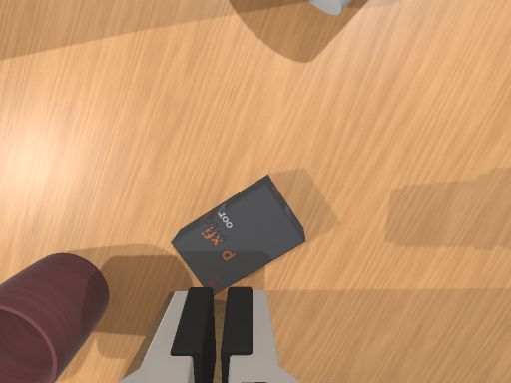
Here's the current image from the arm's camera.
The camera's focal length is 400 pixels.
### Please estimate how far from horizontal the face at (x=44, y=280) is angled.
89 degrees.

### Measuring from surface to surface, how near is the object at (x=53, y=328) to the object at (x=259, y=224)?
48 millimetres.

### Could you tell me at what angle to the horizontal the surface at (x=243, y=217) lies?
0 degrees.

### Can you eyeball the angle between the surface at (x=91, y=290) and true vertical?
2 degrees.

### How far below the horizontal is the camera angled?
76 degrees.

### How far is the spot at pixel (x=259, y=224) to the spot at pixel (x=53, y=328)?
94 millimetres.

